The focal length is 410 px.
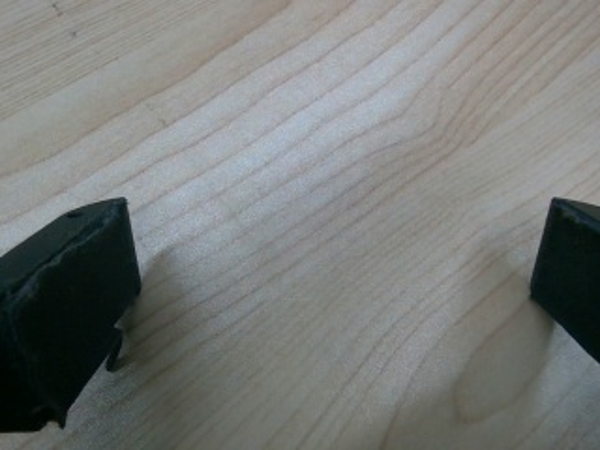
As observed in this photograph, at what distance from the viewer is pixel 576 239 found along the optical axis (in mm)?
73

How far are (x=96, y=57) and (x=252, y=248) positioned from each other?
0.08 m

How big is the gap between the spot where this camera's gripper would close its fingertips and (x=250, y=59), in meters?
0.06

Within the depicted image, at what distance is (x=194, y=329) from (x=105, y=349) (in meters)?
0.02

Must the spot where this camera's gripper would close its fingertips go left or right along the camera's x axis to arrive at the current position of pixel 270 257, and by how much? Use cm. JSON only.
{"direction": "left", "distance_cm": 1.8}

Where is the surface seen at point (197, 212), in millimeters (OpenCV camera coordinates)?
(-25, -3, 102)

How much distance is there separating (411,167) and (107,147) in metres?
0.08

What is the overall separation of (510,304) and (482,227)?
1.9 centimetres

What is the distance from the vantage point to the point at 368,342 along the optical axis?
0.296 feet

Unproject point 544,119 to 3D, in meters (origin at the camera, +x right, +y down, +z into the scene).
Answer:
(0.069, -0.030, 0.113)

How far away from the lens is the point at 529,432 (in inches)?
3.26

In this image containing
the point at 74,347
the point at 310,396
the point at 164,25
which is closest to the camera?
the point at 74,347

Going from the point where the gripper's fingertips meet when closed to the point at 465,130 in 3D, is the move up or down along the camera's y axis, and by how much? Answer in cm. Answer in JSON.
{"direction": "up", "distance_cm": 2.8}

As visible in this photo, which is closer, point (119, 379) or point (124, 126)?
point (119, 379)

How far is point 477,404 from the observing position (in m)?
0.09

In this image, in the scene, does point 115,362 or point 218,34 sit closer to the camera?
point 115,362

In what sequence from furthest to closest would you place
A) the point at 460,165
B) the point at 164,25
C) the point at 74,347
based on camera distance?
the point at 164,25, the point at 460,165, the point at 74,347

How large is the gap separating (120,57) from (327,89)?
63mm

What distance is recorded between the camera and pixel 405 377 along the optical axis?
0.09 m

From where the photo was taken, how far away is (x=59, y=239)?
0.07 meters

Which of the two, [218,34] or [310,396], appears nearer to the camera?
[310,396]

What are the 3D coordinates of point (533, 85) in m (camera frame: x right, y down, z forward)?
(0.068, -0.041, 0.117)

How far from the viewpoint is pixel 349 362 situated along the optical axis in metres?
0.09

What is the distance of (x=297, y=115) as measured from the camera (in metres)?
0.11

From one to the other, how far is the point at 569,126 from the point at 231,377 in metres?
0.11

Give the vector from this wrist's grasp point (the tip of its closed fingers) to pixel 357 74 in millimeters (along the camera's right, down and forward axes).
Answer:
(5, -46, 8)

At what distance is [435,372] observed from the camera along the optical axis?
0.09m
